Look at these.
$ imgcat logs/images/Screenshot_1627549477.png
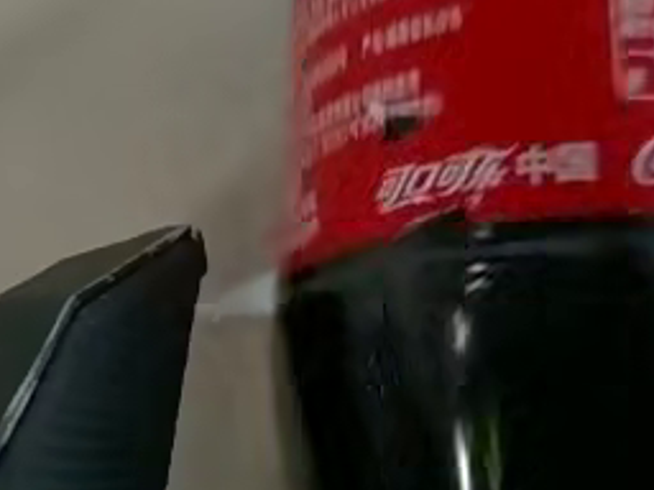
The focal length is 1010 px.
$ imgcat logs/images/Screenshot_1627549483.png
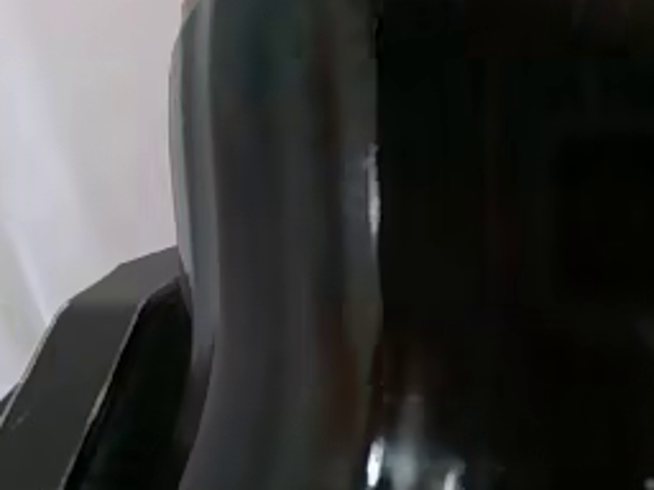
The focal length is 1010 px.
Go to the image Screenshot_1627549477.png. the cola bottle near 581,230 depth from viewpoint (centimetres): 7.4
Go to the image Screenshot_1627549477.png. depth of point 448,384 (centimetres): 7.6
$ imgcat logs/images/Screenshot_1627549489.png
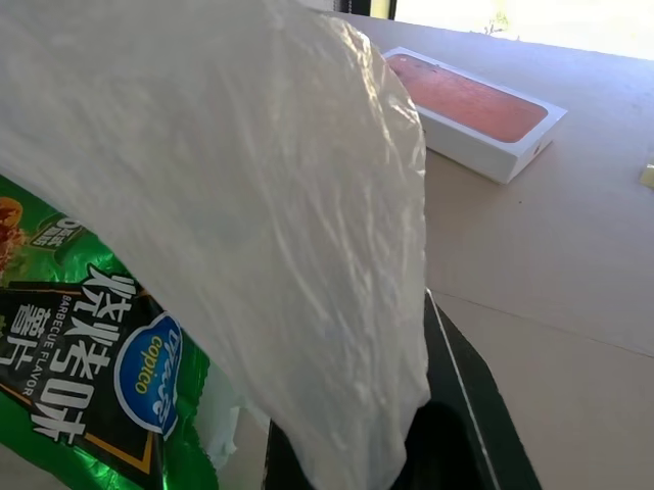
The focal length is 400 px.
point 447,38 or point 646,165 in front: point 646,165
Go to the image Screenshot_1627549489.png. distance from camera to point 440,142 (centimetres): 33.0
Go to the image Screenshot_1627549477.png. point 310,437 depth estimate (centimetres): 8.5
